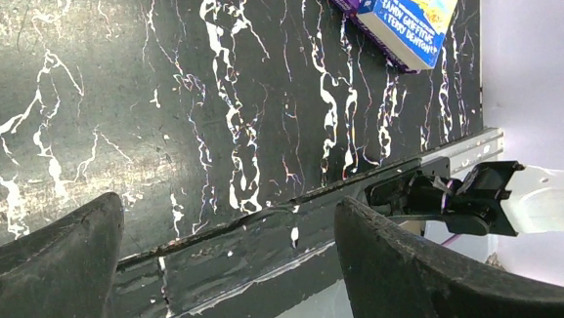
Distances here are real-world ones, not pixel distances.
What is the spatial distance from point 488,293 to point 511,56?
80.7 cm

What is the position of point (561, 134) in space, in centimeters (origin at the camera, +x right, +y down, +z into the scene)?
(46.0, -4.2, 75.0)

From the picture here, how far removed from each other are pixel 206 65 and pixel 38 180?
0.176m

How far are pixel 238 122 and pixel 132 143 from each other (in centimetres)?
11.2

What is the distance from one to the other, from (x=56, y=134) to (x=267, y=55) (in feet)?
0.726

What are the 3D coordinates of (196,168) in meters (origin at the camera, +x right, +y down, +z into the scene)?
(-0.080, 0.009, 0.391)

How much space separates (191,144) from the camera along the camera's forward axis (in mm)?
385

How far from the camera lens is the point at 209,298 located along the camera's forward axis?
0.419 meters

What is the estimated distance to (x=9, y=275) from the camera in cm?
7.2

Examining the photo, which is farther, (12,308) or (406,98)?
(406,98)

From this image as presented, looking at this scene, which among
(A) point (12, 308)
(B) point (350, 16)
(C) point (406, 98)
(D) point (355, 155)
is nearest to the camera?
(A) point (12, 308)

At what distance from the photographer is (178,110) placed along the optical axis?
0.372 m

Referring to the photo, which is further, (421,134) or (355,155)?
(421,134)

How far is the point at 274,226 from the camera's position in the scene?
1.538ft

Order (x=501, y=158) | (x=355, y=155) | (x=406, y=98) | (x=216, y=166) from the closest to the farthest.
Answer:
(x=216, y=166) < (x=355, y=155) < (x=406, y=98) < (x=501, y=158)

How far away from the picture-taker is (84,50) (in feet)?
1.018

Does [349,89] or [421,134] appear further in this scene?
[421,134]

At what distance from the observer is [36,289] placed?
80mm

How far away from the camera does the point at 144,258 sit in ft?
1.201

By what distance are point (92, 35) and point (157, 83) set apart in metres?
0.066

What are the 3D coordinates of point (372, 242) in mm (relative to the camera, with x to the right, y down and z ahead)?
(23, 22, 113)

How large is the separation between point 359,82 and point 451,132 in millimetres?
247

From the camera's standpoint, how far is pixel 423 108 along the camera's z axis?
25.28 inches
